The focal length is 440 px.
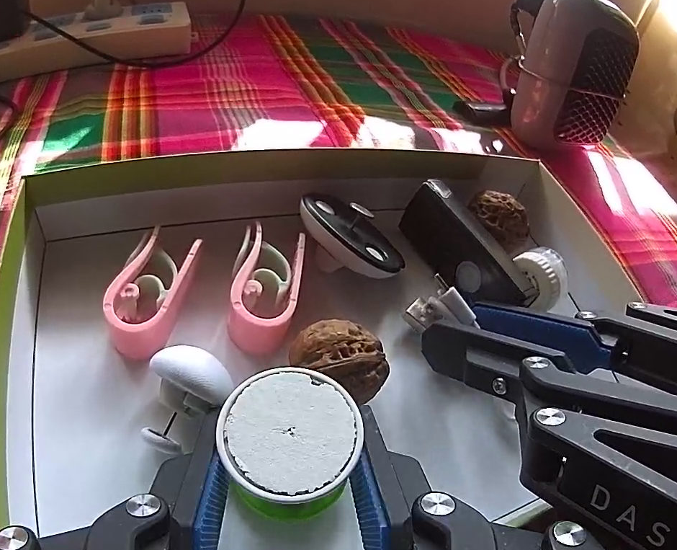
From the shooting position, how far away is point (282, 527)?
0.360ft

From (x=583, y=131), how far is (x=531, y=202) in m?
0.135

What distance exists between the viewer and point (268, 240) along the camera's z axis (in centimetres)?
17.8

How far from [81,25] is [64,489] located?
12.73 inches

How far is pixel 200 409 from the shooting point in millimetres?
112

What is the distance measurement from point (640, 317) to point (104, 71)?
0.339 m

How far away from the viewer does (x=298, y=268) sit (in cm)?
14.9

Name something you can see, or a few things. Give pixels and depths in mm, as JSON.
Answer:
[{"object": "green pot", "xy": [288, 502], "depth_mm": 86}]

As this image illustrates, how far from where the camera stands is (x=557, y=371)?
10.5 cm

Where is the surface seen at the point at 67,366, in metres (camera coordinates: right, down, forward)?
(-0.088, 0.029, 0.123)

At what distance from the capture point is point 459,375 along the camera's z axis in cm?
14.4

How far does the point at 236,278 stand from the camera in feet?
0.462

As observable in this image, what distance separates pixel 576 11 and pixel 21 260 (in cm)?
33.4

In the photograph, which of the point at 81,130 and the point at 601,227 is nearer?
the point at 81,130

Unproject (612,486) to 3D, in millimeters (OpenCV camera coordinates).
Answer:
(54, 39, 66)

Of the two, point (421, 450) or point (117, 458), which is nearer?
point (117, 458)

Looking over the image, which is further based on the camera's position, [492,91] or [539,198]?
[492,91]

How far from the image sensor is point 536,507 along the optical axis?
12.4 centimetres
